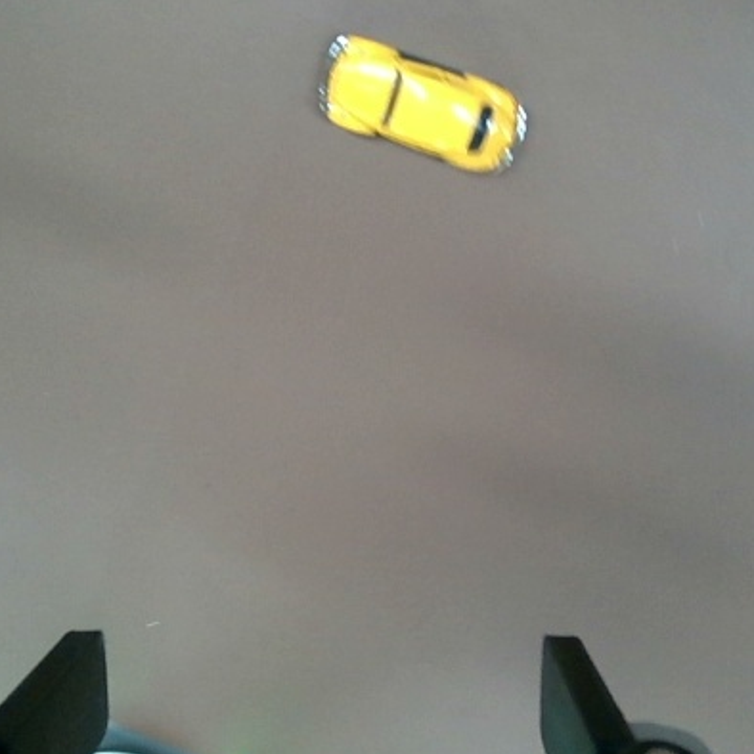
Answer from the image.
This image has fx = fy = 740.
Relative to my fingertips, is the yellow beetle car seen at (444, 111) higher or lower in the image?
higher
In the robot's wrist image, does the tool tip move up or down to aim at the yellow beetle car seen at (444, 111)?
up
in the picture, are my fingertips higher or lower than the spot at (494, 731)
higher
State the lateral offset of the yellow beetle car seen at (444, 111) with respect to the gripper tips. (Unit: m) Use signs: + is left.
-0.047
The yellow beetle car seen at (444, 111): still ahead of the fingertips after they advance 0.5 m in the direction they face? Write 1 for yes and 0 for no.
0
